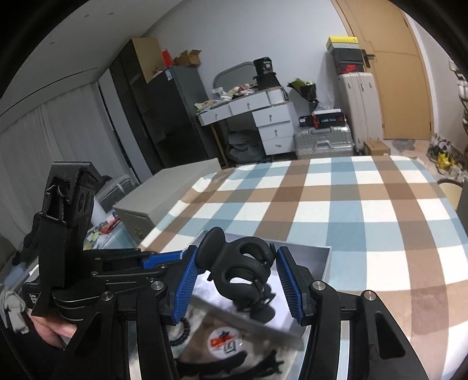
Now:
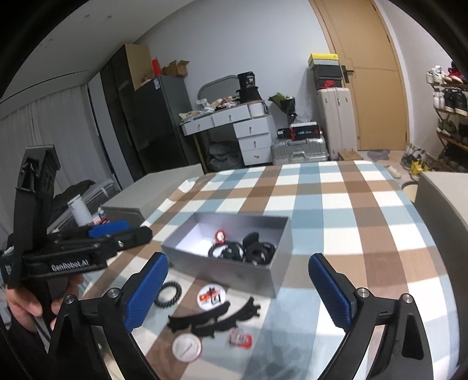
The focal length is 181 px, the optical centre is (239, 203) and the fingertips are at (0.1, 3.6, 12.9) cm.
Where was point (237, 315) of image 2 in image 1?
[254, 371]
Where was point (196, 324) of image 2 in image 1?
[205, 373]
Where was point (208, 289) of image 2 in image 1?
[222, 333]
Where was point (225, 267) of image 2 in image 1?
[241, 319]
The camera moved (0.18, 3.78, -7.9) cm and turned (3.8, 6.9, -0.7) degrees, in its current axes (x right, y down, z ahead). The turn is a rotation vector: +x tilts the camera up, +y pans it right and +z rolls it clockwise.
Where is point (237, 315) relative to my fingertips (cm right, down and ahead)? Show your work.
Match in image 1: (254, 371)
Lens distortion: too large to triangulate
Estimated depth ≈ 18.6 cm
Right of the camera ≈ -0.2 cm
Down from the camera ≈ 13.5 cm
Offset = (right, down, depth) - fingertips = (-0.2, 13.5, 18.6) - (0.1, 3.6, 12.9) = (-0.3, 9.9, 5.7) cm
If I closed now, would that point be between the fingertips? no
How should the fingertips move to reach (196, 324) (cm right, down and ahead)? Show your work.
Match in image 1: (205, 373)
Lens distortion: too large to triangulate
Estimated depth ≈ 18.7 cm
Right of the camera ≈ -5.4 cm
Down from the camera ≈ 15.3 cm
Offset = (right, down, depth) - fingertips = (-5.4, 15.3, 18.7) - (0.1, 3.6, 12.9) = (-5.5, 11.7, 5.8) cm
If I closed now, would that point be between the fingertips? no
